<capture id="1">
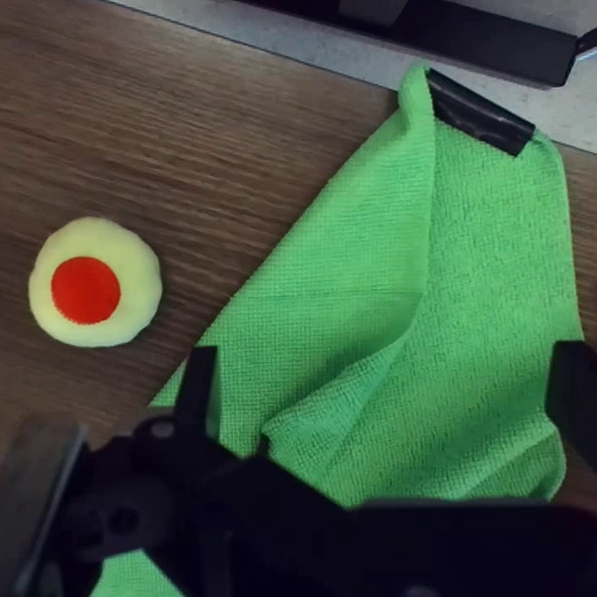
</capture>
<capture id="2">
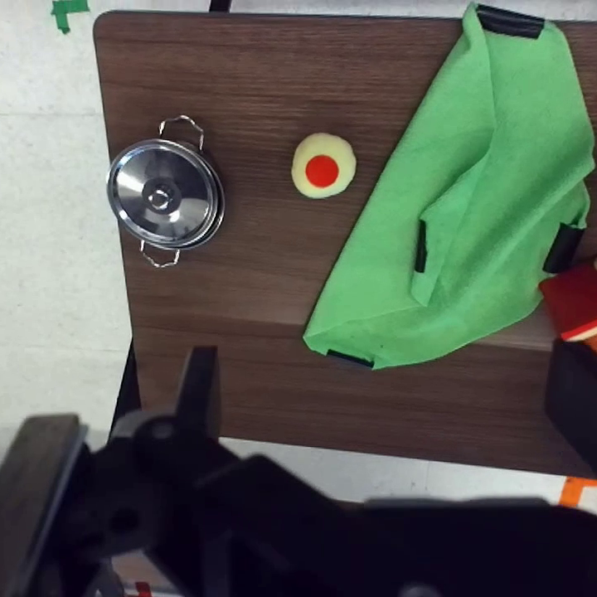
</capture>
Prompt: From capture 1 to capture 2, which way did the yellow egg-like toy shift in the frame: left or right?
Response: right

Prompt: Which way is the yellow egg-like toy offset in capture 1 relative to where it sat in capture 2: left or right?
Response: left

